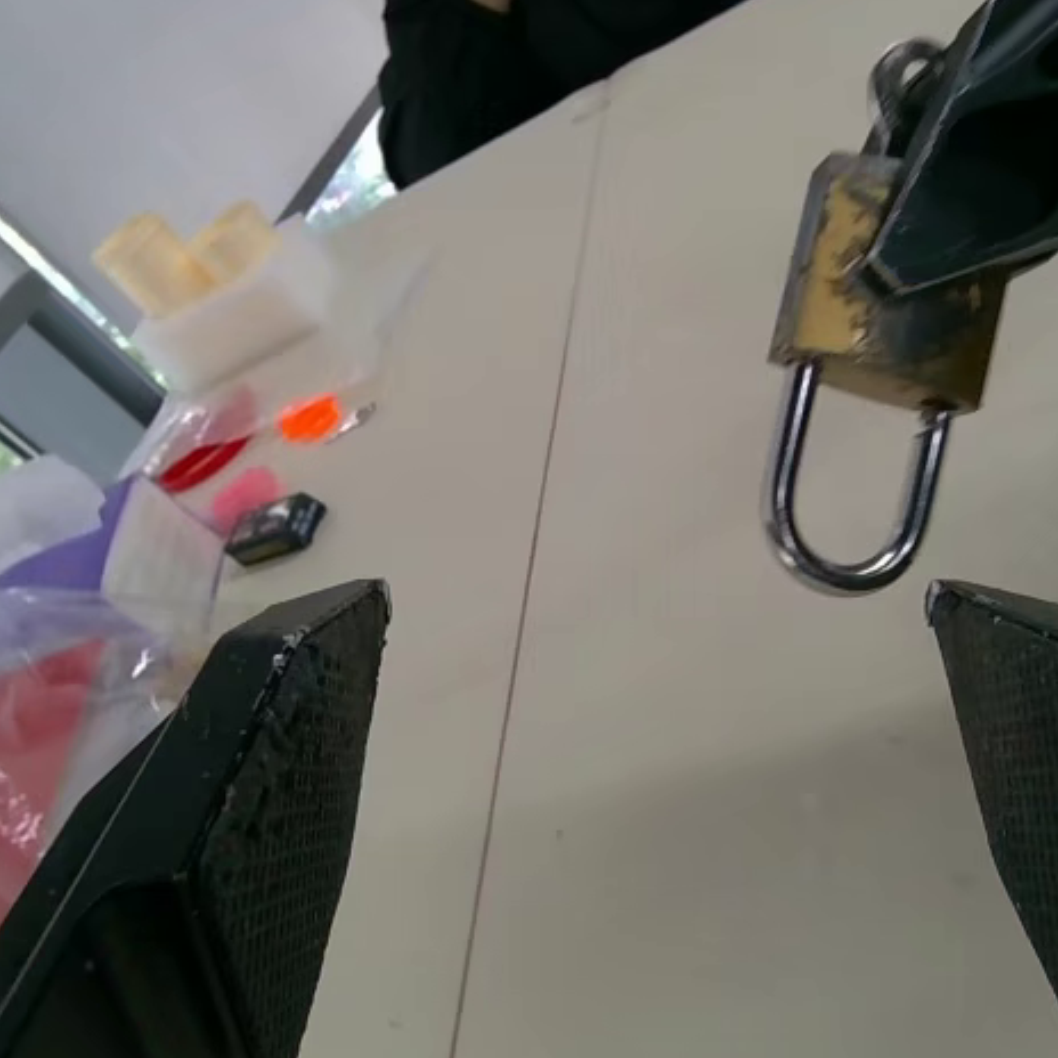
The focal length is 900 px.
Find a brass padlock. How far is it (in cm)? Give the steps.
Position in the image: (917, 350)
Edge pixels: (769, 353), (980, 403)
Span in pixels = √((980 − 769)² + (403 − 353)²) = 217 px
Real span ≈ 2.3 cm
Depth = focal length × real span ÷ span in pixels = 900 × 2.3 ÷ 217 = 9.5 cm
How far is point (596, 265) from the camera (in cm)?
45.0
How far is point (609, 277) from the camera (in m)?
0.43
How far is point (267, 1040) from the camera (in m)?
0.07
